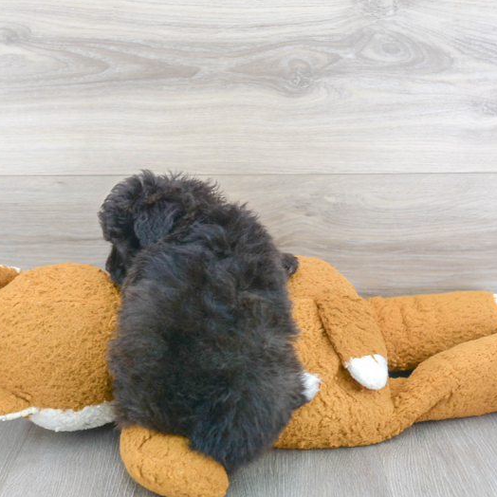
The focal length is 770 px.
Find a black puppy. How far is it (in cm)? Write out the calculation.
Position in the image: (201, 319)
Edge pixels: (153, 174), (241, 464)
Apparent size = √((241 - 153)² + (464 - 174)²) = 303 px
Physical size ≈ 26.0 cm
Depth = focal length · physical size / apparent size = 770 · 26.0 / 303 = 66.1 cm
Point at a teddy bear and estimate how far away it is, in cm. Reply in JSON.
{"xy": [332, 351], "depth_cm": 75.2}
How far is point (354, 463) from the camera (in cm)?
72.4
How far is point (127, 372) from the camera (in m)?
0.67
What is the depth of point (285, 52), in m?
0.84
